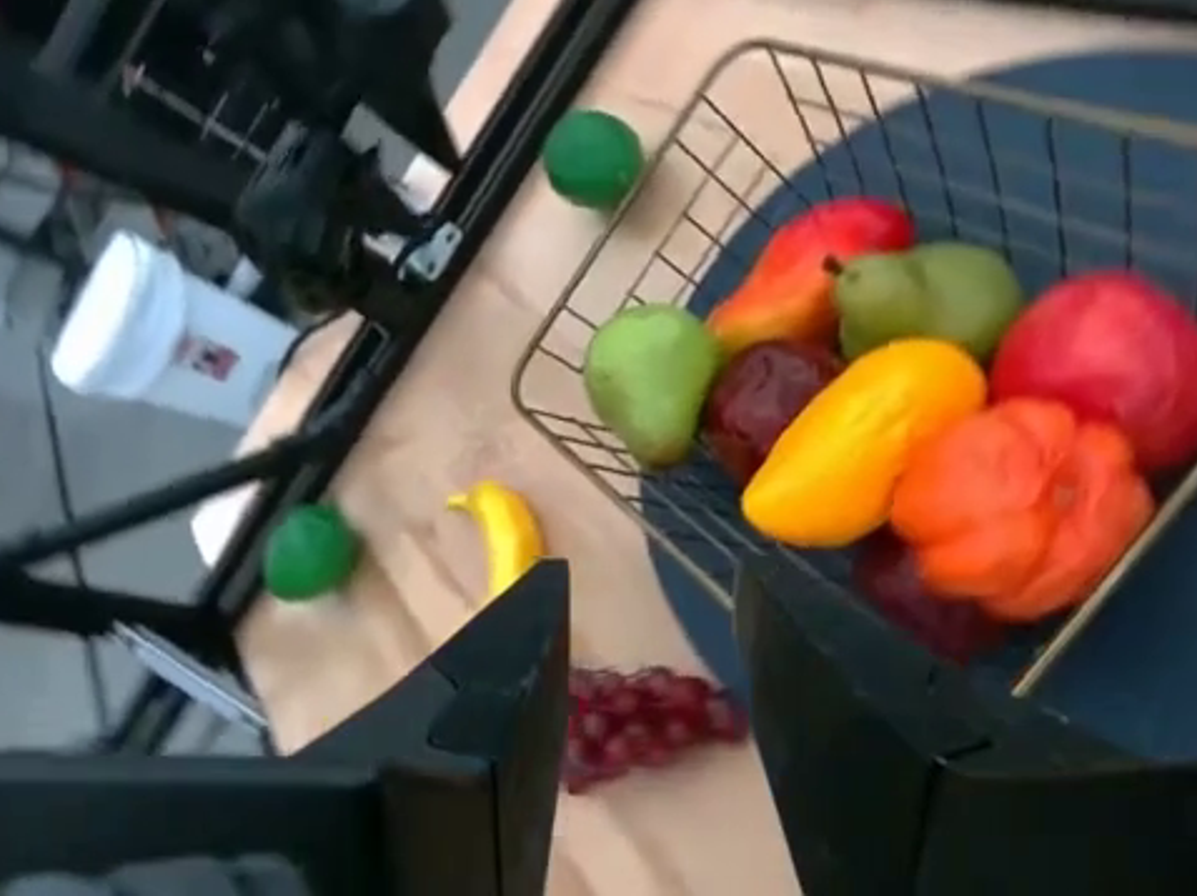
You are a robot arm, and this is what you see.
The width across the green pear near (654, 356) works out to 2.6 inches.
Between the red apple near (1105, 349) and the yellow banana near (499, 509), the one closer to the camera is the red apple.
